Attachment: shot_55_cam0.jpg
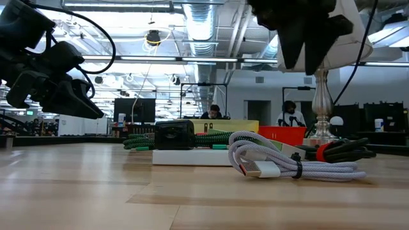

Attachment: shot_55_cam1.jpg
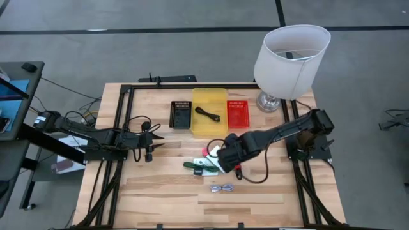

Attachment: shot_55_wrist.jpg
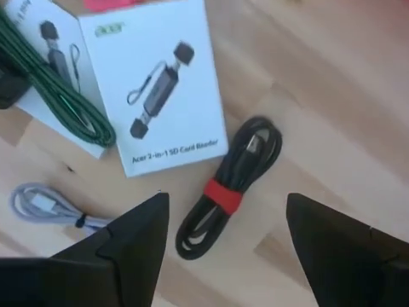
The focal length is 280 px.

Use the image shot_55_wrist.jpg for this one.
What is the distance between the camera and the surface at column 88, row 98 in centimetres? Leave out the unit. 21.4
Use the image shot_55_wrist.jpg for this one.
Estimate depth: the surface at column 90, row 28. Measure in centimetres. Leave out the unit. 18.4
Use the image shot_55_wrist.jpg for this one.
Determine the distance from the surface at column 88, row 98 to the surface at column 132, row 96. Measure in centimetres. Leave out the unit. 4.2
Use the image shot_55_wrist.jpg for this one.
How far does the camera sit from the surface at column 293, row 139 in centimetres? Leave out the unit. 23.5
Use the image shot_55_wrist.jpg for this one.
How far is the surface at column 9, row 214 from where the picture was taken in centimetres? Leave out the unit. 25.0
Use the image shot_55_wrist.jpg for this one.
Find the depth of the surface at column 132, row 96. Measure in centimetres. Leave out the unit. 19.8
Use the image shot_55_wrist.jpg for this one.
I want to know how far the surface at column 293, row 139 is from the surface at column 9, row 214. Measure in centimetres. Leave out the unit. 26.3
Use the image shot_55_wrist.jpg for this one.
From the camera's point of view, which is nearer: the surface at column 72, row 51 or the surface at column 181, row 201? surface at column 72, row 51
